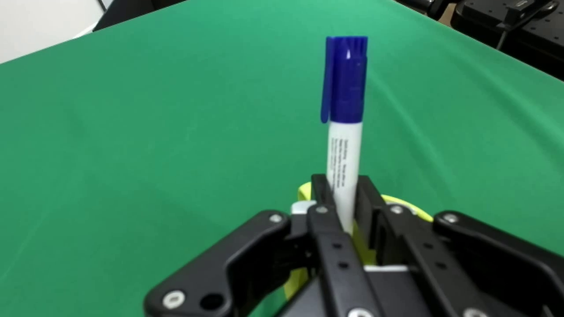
how far is the marker near (345, 137) from point (426, 69) in real life -> ~29.5 cm.
the depth at the marker near (345, 137)? -> ~14.9 cm.
is point (183, 193) more distant from the lens than point (404, 44)
Answer yes or no. -> No.
In three-dimensional space, how far apart are point (404, 44) and point (100, 160)? -> ~39.4 cm.
